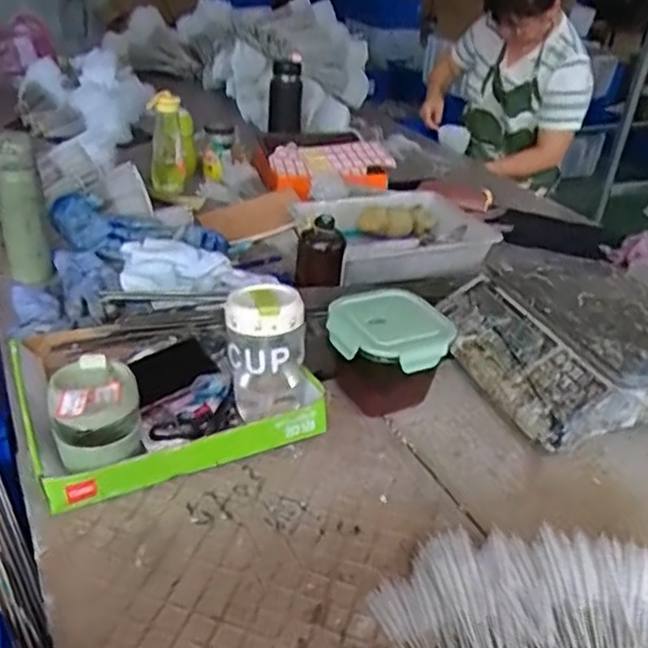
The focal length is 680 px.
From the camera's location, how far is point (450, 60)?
2.17 metres

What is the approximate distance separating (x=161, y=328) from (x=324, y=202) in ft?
1.90

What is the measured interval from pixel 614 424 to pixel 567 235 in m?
0.78

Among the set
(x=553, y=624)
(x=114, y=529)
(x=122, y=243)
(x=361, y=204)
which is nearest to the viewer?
(x=553, y=624)

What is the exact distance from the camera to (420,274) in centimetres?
111.3

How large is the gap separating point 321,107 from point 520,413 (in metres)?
1.24

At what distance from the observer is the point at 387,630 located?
57.5cm

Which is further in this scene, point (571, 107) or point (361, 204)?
point (571, 107)

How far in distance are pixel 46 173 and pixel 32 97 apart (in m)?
0.92

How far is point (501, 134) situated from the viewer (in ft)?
6.67

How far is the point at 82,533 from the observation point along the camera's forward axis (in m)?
0.64

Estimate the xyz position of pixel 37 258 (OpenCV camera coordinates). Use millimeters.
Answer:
(-450, -103, 1072)

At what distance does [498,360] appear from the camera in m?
0.86

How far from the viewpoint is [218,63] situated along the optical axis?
223.4cm

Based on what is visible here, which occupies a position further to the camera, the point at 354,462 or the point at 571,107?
the point at 571,107

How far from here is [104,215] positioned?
3.898ft

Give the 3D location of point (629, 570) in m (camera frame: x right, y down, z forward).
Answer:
(0.257, 0.208, 0.576)

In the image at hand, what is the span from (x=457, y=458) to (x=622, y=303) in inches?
12.44

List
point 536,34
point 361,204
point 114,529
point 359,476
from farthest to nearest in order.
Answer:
point 536,34
point 361,204
point 359,476
point 114,529

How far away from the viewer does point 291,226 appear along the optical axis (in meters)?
1.26

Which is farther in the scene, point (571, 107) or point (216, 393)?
point (571, 107)

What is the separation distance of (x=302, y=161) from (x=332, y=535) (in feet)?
3.49

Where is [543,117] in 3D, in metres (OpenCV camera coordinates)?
(0.638, -0.602, 1.989)
